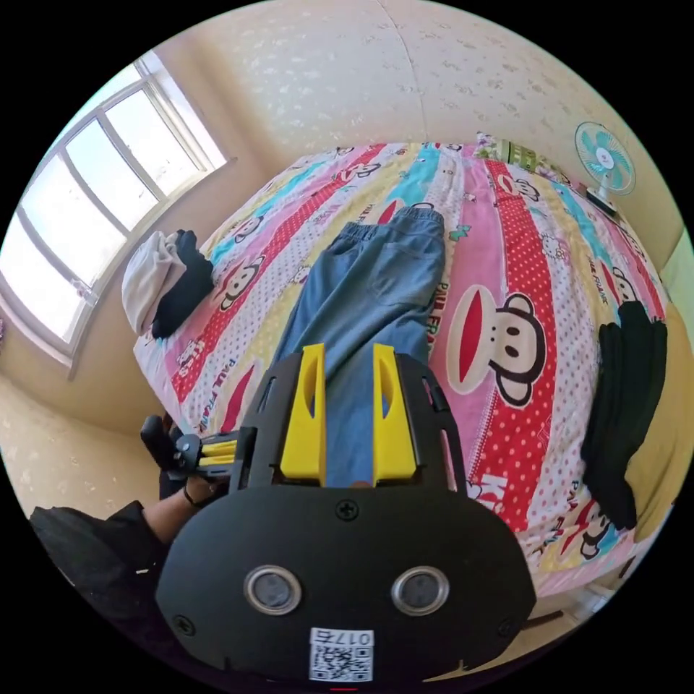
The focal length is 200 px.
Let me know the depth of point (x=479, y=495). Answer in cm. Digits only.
17.9
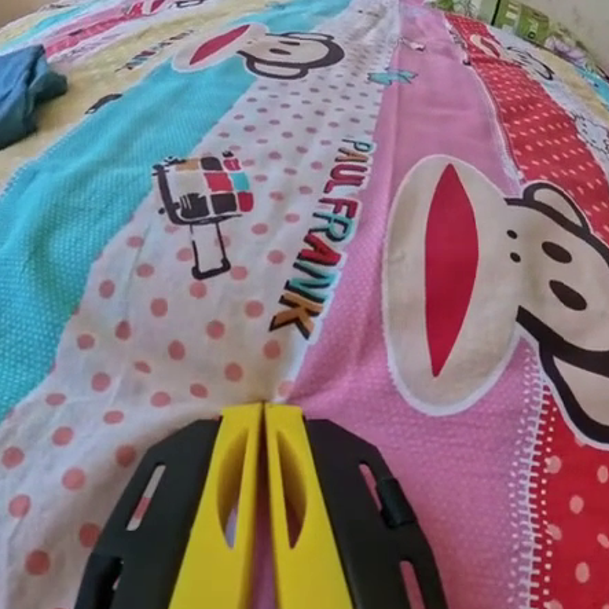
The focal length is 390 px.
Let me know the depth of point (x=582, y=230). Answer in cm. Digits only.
23.5
